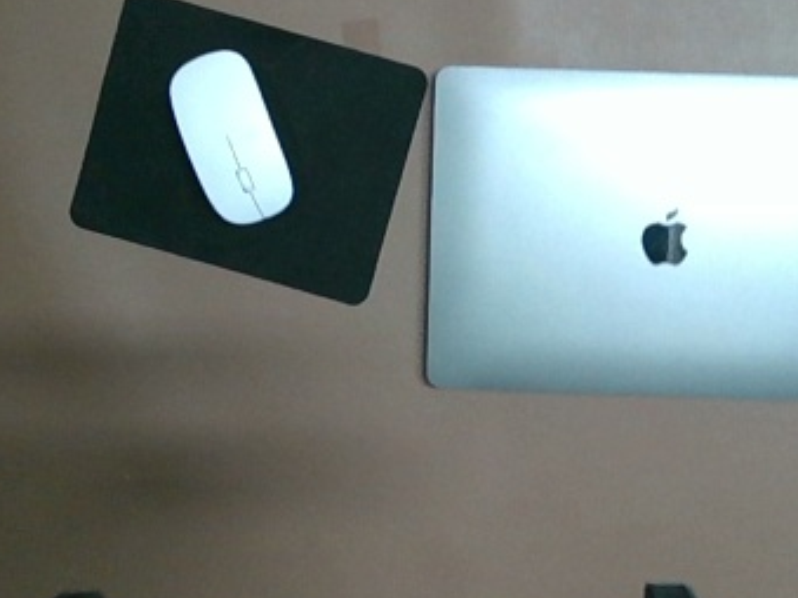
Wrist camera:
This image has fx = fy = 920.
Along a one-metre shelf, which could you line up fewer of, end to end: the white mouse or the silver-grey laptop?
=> The silver-grey laptop.
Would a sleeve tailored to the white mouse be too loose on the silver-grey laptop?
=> No.
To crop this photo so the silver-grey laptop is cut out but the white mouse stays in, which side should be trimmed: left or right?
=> Right.
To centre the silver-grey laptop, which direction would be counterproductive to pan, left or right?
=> Left.
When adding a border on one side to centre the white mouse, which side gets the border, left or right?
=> Left.
